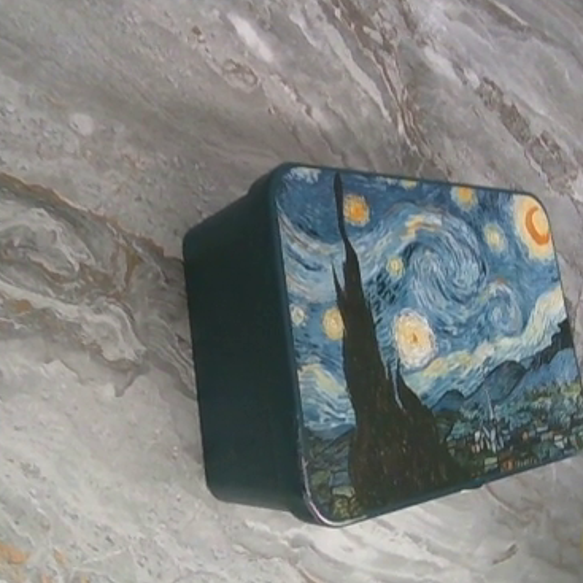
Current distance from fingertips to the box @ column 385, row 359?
5.8 in
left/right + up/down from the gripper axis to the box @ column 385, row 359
1.7 in right, 2.1 in down
